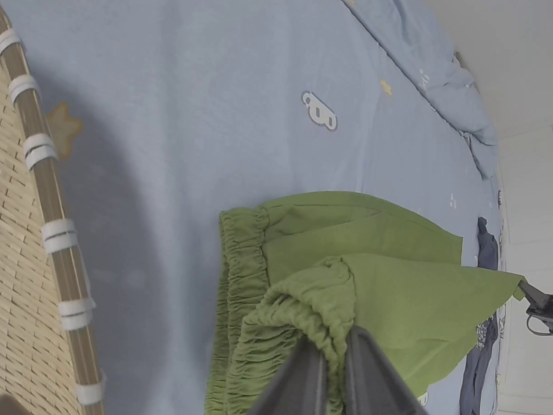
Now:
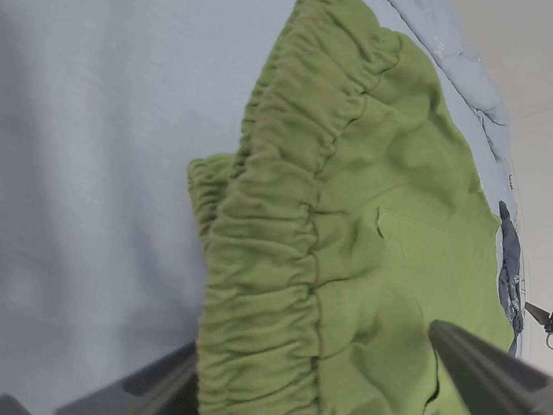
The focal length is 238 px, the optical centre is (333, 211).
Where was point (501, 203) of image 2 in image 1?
[481, 219]
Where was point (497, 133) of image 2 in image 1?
[484, 152]
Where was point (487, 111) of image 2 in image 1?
[475, 132]
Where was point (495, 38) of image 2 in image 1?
[494, 56]
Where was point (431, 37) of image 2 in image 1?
[416, 71]
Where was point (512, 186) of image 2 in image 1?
[500, 201]
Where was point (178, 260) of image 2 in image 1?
[215, 262]
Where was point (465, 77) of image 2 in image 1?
[450, 105]
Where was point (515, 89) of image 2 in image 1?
[510, 106]
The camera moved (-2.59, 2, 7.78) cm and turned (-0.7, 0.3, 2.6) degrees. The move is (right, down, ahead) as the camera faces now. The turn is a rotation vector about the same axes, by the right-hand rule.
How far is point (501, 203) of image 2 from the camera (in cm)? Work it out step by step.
Match in image 1: (481, 219)
Lens distortion: too large to triangulate
Depth by eye ≈ 61.1 cm
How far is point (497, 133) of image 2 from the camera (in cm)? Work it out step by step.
Match in image 1: (484, 152)
Lens distortion: too large to triangulate
Depth by eye ≈ 71.0 cm
